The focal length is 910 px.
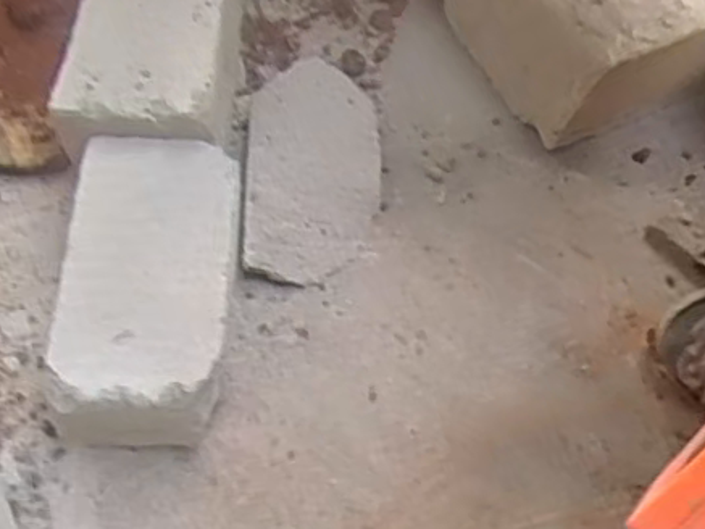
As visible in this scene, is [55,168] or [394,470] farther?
[55,168]

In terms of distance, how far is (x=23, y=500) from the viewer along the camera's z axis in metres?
0.576

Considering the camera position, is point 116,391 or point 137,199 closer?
point 116,391

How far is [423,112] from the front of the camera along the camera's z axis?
74.5 centimetres

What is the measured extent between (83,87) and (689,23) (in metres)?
0.438

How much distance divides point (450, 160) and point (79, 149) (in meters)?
0.282

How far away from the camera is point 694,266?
26.64 inches

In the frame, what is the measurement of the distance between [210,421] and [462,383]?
0.175 metres

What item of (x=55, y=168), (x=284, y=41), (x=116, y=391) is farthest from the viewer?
(x=284, y=41)

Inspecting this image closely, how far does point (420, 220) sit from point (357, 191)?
0.053 meters

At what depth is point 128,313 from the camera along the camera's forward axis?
21.85 inches

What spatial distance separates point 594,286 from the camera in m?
0.681

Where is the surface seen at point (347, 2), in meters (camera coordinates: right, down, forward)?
(-0.004, -0.230, 0.798)

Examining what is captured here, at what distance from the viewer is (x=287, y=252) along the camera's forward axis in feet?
2.171

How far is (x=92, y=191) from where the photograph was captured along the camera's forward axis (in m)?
0.603

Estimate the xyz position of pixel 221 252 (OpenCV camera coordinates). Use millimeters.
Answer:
(-84, -8, 583)

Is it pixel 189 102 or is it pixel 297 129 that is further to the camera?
pixel 297 129

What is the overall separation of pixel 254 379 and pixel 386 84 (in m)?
0.282

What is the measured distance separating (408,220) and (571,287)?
13.1cm

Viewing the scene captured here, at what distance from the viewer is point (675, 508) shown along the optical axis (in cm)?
29.1

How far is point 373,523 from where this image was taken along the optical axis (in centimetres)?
58.2

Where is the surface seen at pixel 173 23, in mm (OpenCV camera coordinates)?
(-126, -170, 640)

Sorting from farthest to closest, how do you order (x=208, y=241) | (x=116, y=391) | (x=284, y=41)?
1. (x=284, y=41)
2. (x=208, y=241)
3. (x=116, y=391)
